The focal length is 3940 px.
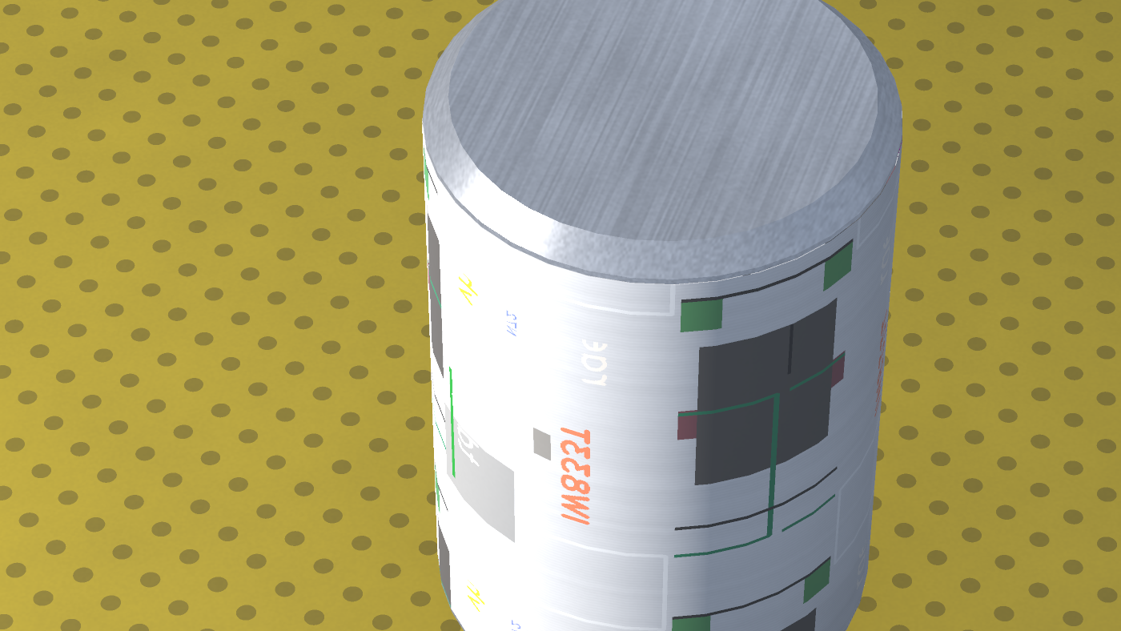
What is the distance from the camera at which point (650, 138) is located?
597mm

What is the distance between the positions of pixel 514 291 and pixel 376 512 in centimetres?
10.8

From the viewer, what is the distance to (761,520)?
2.046 feet

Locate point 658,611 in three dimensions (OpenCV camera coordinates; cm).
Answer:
(1.6, 4.8, 63.3)

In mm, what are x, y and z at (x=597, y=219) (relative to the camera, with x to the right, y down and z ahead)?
(6, -14, 584)

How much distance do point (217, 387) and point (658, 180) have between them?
14.9 centimetres

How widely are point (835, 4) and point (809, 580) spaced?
18.0 cm

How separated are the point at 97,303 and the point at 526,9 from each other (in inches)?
5.66

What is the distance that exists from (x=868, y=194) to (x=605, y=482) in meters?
0.063

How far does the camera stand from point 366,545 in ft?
2.249

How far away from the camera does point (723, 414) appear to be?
603 mm

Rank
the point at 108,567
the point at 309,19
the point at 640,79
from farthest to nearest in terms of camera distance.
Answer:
the point at 309,19
the point at 108,567
the point at 640,79

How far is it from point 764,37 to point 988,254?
0.137 meters

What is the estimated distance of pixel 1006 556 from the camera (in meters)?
0.683

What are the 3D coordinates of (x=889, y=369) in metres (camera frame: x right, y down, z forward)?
(0.060, 0.010, 0.716)

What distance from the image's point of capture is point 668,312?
58.6 cm

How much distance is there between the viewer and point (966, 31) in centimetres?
78.2

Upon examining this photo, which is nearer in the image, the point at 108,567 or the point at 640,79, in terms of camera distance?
the point at 640,79

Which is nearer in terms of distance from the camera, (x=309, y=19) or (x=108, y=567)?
(x=108, y=567)

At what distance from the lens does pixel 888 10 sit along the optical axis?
0.787m

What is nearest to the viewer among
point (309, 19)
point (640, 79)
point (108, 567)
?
point (640, 79)

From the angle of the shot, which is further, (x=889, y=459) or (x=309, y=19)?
(x=309, y=19)

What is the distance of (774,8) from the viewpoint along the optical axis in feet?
2.028
